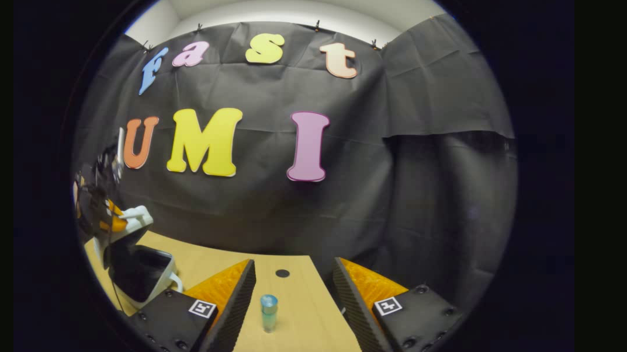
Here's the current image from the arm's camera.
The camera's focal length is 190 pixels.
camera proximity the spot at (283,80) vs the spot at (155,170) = The spot at (155,170).
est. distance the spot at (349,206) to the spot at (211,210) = 62.4 centimeters.
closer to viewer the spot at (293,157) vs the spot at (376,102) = The spot at (293,157).
